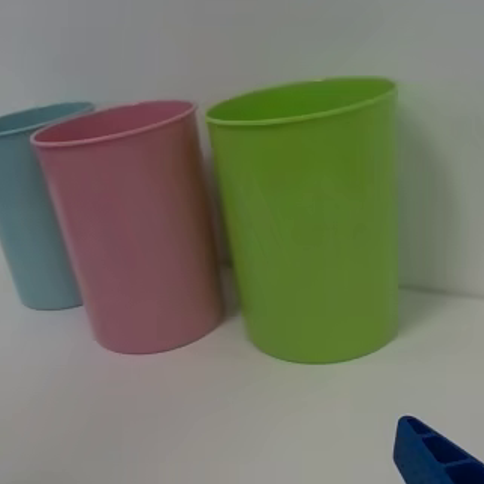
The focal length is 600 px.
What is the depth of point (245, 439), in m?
0.46
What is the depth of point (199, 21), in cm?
58.4
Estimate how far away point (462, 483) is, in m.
0.13
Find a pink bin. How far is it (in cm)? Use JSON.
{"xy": [131, 205], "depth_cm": 51.7}
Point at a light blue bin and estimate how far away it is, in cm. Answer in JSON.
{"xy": [15, 193], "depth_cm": 64.9}
